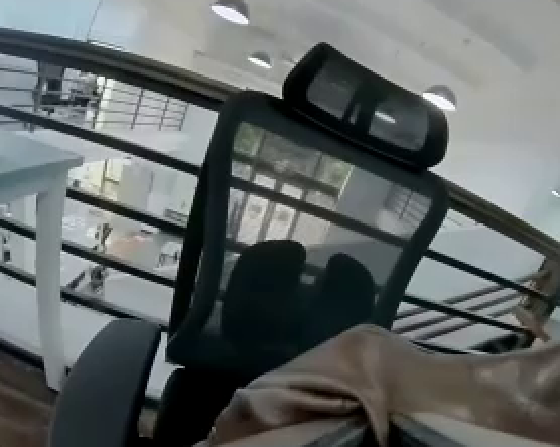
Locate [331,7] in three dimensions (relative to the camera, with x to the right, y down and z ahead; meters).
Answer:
(0.593, -3.348, 4.235)

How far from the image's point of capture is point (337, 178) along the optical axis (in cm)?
60.1

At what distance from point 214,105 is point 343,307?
58.3 centimetres

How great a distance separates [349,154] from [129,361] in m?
0.51

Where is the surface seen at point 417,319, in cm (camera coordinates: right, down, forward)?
(121.1, 86.4, 243.8)

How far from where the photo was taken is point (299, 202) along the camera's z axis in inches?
23.40

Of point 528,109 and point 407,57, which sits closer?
point 528,109

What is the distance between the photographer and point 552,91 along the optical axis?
285.6 centimetres

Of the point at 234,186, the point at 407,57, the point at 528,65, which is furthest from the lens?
the point at 407,57

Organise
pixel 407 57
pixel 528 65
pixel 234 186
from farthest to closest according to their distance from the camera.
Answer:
pixel 407 57 > pixel 528 65 > pixel 234 186

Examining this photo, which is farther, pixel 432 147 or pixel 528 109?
pixel 528 109

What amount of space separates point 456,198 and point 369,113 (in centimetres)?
41.7

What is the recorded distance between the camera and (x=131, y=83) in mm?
781

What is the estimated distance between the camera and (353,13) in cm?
414.2

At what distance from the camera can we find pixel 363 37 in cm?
453.5

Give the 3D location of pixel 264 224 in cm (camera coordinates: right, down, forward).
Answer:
(-2.9, 0.2, 58.6)

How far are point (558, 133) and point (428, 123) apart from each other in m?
4.05

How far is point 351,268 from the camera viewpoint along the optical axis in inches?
24.30

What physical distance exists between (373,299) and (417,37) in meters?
4.75

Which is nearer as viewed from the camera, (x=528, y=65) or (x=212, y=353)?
(x=212, y=353)

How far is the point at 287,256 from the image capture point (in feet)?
1.95

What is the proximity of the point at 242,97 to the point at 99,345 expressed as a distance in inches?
17.59

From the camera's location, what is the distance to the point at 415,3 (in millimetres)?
3336
